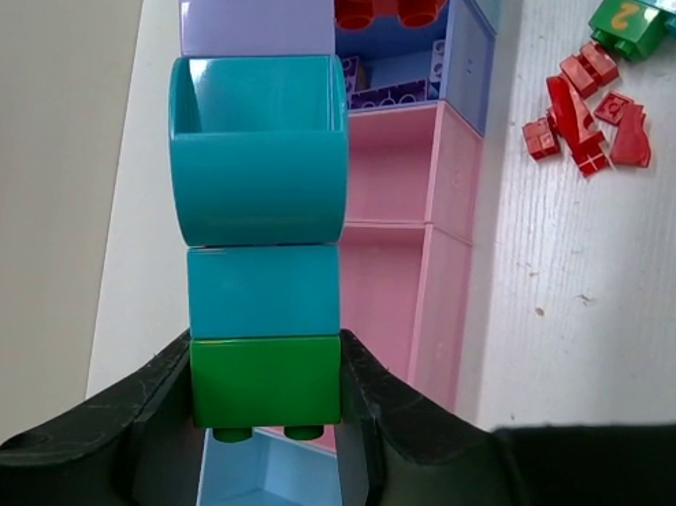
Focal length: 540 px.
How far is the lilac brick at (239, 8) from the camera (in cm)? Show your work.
Actual size ≈ 3.1 cm
Endpoints: (181, 10), (333, 7)
Size in the image = √((333 - 181)² + (10 - 7)²) = 152 px
Depth = focal length × actual size / size in the image = 540 × 3.1 / 152 = 11.0 cm
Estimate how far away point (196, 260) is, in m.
0.11
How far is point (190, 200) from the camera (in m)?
0.10
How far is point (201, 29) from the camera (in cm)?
10.7
